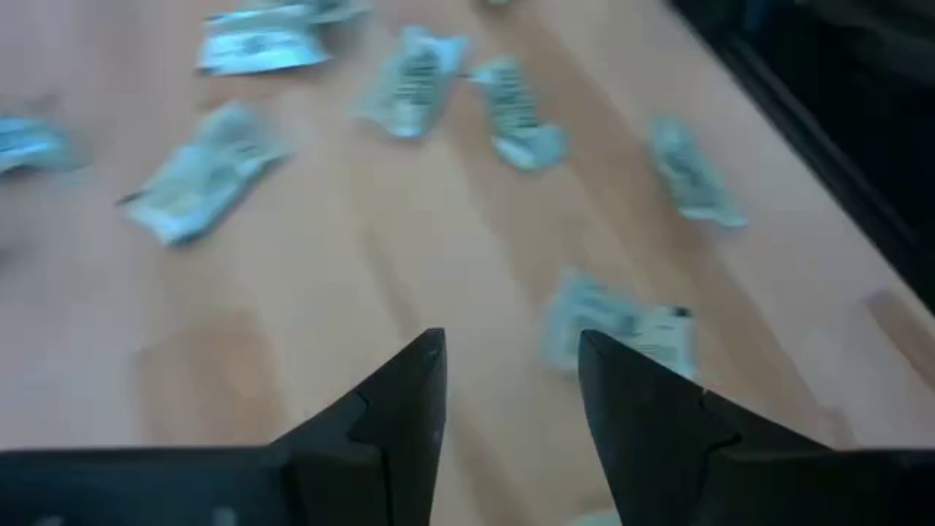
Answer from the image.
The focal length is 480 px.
Only counting the approach direction, the pale green packet located at [531, 140] is forward of the fingertip plane by ten centimetres.
The lateral correction needed for the pale green packet located at [531, 140] is to the right.
In this camera frame, the fingers aim at the pale green packet located at [531, 140] once they move up.
